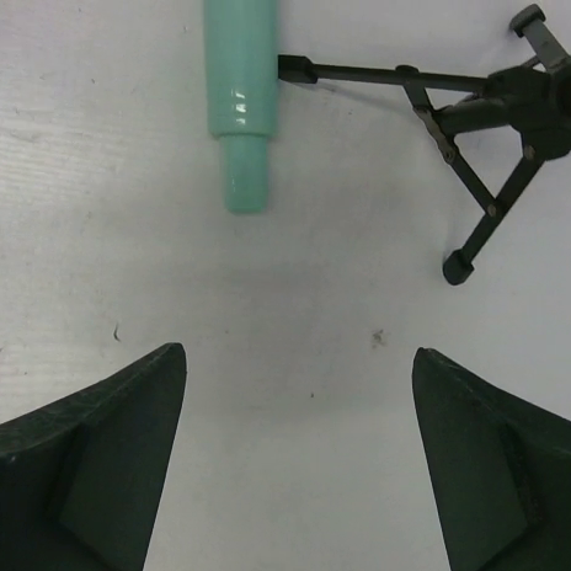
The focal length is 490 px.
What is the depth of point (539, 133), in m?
0.19
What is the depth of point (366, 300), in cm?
28.0
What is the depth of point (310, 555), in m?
0.30
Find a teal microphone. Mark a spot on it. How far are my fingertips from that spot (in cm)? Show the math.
Where the fingertips would meet: pixel (298, 354), depth ≈ 14.9 cm
Teal microphone: pixel (240, 99), depth ≈ 20.7 cm
Ahead = object depth − fingertip depth = 20.7 − 14.9 = 5.8 cm
Right of the fingertips ≈ -2.6 cm
Down from the fingertips ≈ -10.2 cm
Distance = √(ahead² + right² + down²) = √(5.8² + (-2.6)² + (-10.2)²) = 12.0 cm
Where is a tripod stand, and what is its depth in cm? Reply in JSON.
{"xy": [495, 117], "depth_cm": 20.4}
